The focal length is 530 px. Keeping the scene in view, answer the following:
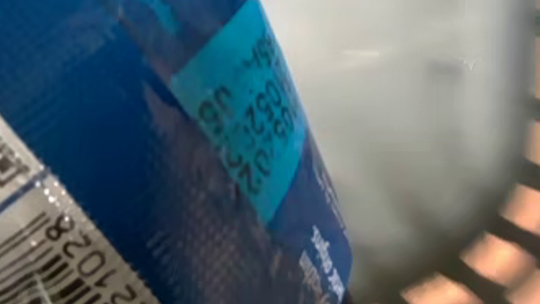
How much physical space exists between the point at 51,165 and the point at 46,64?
10 mm

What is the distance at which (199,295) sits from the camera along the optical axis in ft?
0.201

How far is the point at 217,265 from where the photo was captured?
0.062 metres

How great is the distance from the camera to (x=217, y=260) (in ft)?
0.205

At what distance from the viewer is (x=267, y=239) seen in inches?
2.62

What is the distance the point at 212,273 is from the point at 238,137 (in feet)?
0.053

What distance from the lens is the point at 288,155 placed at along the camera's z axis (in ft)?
0.229

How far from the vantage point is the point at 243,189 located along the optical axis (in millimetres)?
65

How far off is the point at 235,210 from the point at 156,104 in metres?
0.016

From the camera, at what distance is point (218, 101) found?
0.205 feet

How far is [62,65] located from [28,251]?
0.019 metres

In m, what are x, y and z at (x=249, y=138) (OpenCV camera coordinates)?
(-0.003, -0.002, 0.065)

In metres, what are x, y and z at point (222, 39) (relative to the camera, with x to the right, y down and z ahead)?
(-0.006, -0.013, 0.062)

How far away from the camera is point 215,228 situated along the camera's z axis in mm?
62

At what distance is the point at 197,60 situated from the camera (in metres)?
0.060

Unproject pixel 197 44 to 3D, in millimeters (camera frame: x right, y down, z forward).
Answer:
(-8, -12, 60)
